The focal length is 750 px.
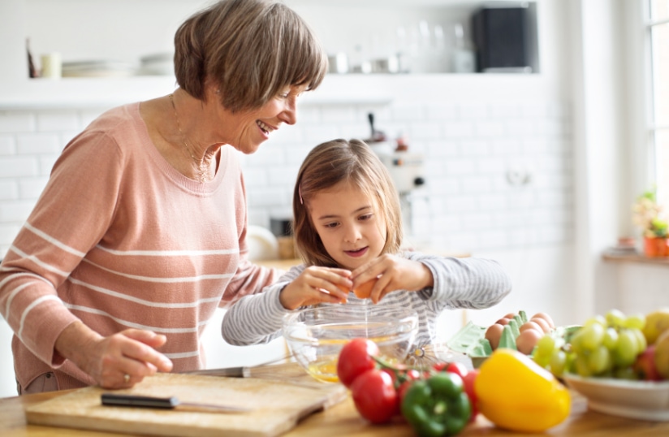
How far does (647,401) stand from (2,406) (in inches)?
43.8

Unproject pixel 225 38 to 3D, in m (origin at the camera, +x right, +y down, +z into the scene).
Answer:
(-0.24, -0.39, 1.62)

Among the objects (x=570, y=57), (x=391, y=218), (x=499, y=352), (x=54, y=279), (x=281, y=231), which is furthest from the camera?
(x=570, y=57)

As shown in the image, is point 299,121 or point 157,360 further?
point 299,121

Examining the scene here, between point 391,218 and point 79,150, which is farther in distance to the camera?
point 391,218

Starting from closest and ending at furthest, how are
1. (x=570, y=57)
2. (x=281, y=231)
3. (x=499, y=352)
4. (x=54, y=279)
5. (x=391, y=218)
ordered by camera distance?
1. (x=499, y=352)
2. (x=54, y=279)
3. (x=391, y=218)
4. (x=281, y=231)
5. (x=570, y=57)

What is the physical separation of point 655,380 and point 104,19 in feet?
11.3

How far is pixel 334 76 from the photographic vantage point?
4.08 metres

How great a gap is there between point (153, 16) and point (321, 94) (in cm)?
97

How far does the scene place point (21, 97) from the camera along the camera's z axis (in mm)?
3594

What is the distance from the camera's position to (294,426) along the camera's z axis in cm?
116

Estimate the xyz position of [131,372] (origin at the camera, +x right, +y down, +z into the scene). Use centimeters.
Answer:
(-35, 27, 129)

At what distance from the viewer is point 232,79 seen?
64.0 inches

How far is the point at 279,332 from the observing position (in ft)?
6.36

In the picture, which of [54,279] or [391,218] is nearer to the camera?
[54,279]

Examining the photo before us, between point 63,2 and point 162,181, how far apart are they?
2.47 meters

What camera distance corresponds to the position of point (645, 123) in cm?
445

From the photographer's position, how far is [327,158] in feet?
6.59

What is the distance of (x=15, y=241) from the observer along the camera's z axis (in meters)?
1.53

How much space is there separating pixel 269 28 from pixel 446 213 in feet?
9.56

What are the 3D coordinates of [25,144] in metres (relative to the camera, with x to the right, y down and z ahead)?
(-1.50, -0.36, 3.62)

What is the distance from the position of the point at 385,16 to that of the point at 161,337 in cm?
343

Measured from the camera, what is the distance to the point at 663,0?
14.1 ft
